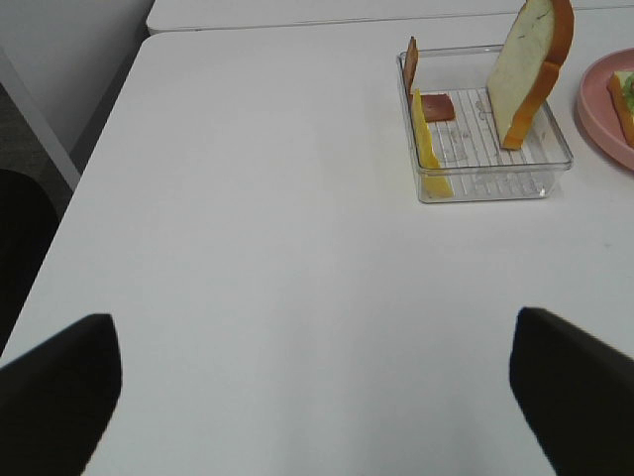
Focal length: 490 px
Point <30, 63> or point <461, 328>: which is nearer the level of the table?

point <461, 328>

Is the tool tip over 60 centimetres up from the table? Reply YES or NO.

NO

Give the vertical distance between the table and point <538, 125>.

roughly 3.0 centimetres

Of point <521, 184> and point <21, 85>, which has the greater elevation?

point <21, 85>

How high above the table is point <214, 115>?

roughly 0.0 centimetres

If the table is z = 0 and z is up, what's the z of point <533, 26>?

roughly 10.5 centimetres

